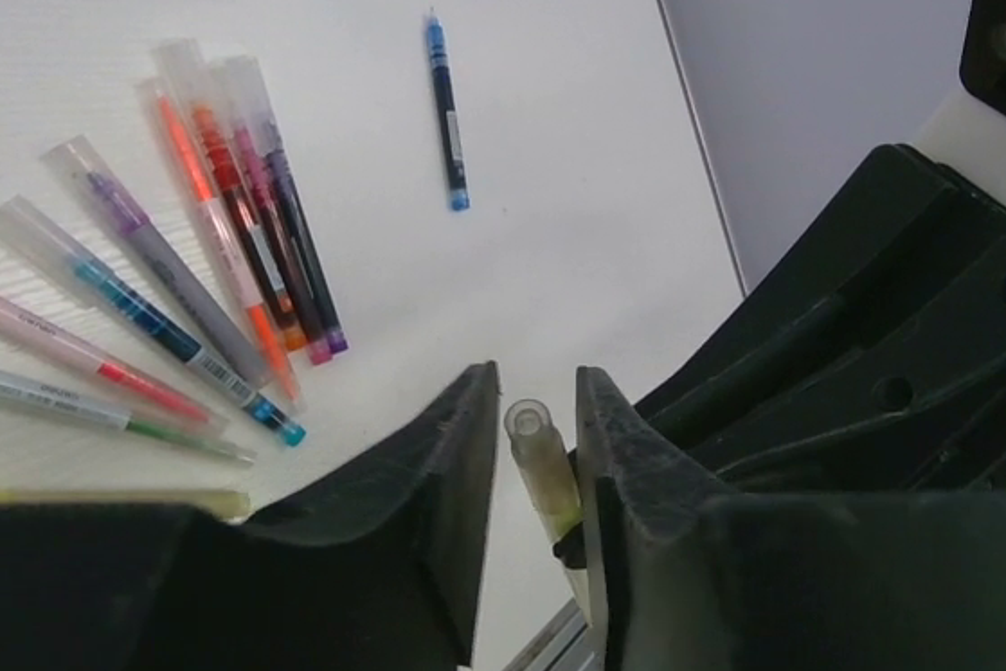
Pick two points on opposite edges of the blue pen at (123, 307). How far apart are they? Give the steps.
Real span ≈ 13.8 cm
Endpoints: (1, 208), (293, 446)
Span in pixels = sqrt((293 - 1)^2 + (446 - 208)^2) = 377 px
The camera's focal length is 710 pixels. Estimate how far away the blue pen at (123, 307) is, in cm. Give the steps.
Distance = focal length * real span / span in pixels = 710 * 13.8 / 377 = 26.0 cm
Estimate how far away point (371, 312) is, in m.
0.35
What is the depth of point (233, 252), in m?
0.30
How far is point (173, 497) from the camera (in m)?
0.27
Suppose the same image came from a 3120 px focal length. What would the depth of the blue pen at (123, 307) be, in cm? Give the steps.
Distance = focal length * real span / span in pixels = 3120 * 13.8 / 377 = 114.2 cm
